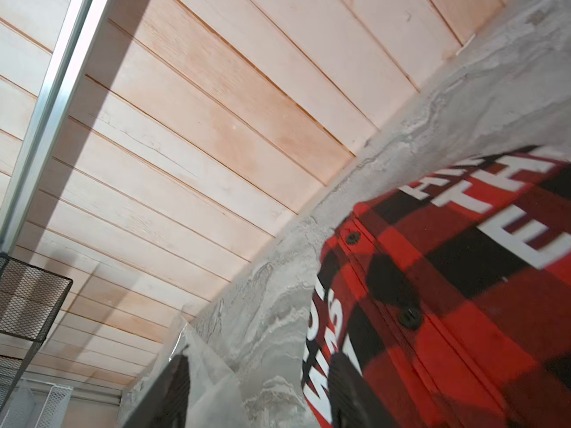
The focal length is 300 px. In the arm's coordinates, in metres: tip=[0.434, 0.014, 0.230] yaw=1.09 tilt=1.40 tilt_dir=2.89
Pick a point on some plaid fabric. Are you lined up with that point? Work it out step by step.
Plaid fabric: at (508, 291)
Where the gripper would land if lowered vertically: (436, 426)
Offset right in the picture ≈ 0.052 m
Offset up in the picture ≈ 0.048 m
Picture right, in the arm's axes = (cos(yaw), sin(yaw)) = (cos(1.09), sin(1.09)) = (0.462, 0.887)
Picture up, in the arm's axes = (-sin(yaw), cos(yaw)) = (-0.887, 0.462)
Move = offset right × picture right + offset up × picture up = 0.052 × (0.462, 0.887) + 0.048 × (-0.887, 0.462) = (-0.019, 0.068) m
Goal = tip + move = (0.434, 0.014) + (-0.019, 0.068) = (0.415, 0.082) m
Distance to move = √((-0.019)² + 0.068²) = 0.071 m
Lined up (within 0.02 m)? 0.071 ≥ 0.02, so no
